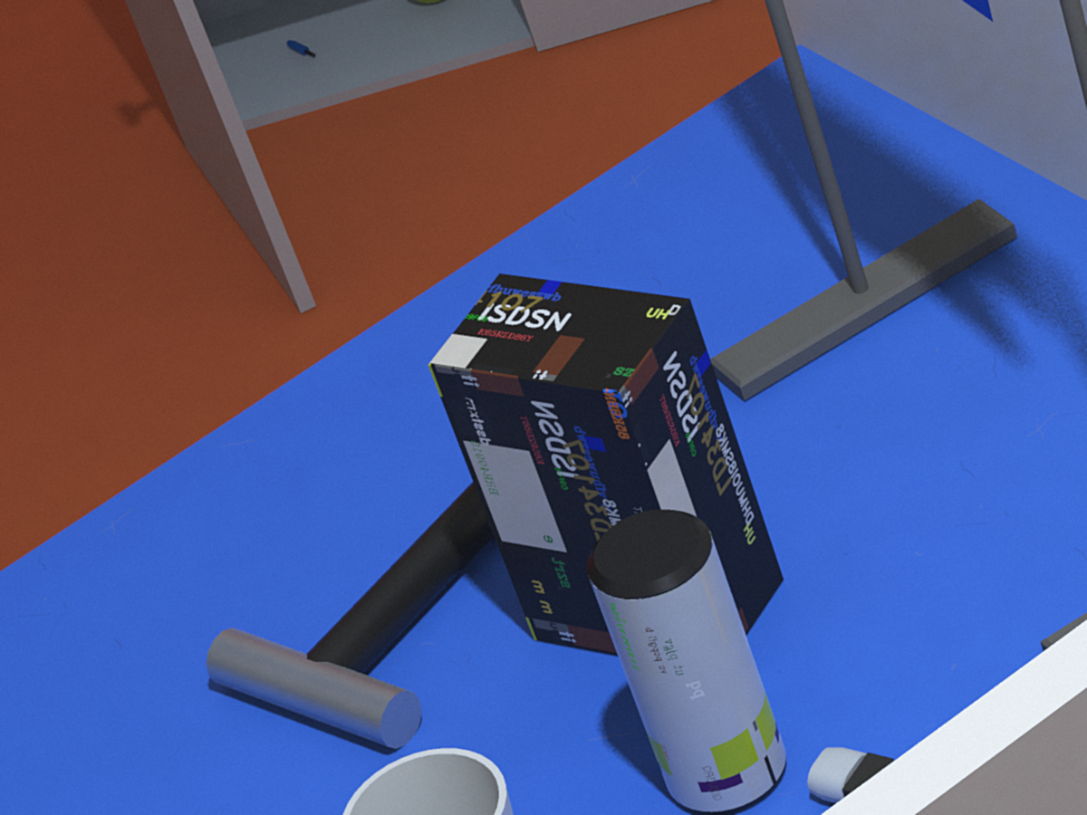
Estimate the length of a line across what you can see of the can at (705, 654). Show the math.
Actual size ≈ 5.2 cm
Edge pixels: (628, 682), (747, 640)
Apparent size = √((747 - 628)² + (682 - 640)²) = 126 px
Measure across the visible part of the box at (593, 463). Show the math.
Actual size ≈ 11.7 cm
Edge pixels: (481, 502), (729, 418)
Apparent size = √((729 - 481)² + (502 - 418)²) = 262 px
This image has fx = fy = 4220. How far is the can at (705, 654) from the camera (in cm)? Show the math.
Distance = focal length · actual size / apparent size = 4220 · 5.2 / 126 = 174.2 cm
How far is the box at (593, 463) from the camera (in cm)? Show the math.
Distance = focal length · actual size / apparent size = 4220 · 11.7 / 262 = 188.5 cm
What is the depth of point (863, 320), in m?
2.013
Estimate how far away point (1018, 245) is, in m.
2.034
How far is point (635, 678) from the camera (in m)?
1.750
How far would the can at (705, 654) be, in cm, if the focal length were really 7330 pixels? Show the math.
Distance = focal length · actual size / apparent size = 7330 · 5.2 / 126 = 302.5 cm
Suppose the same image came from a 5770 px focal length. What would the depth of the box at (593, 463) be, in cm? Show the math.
Distance = focal length · actual size / apparent size = 5770 · 11.7 / 262 = 257.7 cm
